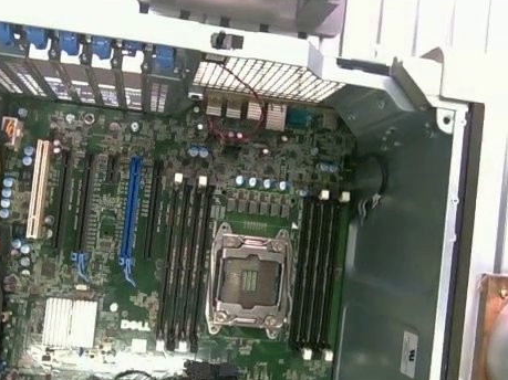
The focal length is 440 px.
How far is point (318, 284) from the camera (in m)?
0.412
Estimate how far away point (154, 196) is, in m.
0.397
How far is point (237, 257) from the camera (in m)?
0.402
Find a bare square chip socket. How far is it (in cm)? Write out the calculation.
Position in the image: (251, 266)
Endpoints: (246, 326), (253, 237)
Size in pixels = √((253 − 246)² + (326 − 237)²) = 89 px
True size ≈ 8.3 cm
Depth = focal length × true size ÷ size in pixels = 440 × 8.3 ÷ 89 = 41.0 cm
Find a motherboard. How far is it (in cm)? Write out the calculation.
Position in the image: (177, 239)
Endpoints: (8, 256), (342, 263)
Size in pixels = √((342 − 8)² + (263 − 256)²) = 334 px
True size ≈ 30.8 cm
Depth = focal length × true size ÷ size in pixels = 440 × 30.8 ÷ 334 = 40.6 cm
